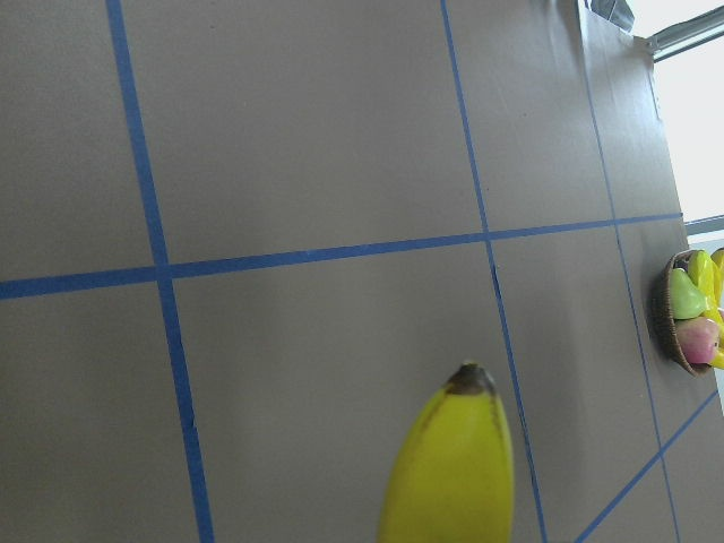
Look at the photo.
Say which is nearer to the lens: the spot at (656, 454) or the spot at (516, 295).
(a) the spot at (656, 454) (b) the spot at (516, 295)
(b)
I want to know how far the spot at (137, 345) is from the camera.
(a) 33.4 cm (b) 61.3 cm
(a)
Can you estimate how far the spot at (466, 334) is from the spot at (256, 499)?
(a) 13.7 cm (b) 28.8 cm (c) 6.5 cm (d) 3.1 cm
(b)
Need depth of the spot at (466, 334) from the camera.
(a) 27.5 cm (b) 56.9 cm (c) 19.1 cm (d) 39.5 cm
(b)
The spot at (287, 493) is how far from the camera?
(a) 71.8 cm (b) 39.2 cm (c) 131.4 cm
(b)
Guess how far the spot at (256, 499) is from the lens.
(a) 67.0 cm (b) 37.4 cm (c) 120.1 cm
(b)
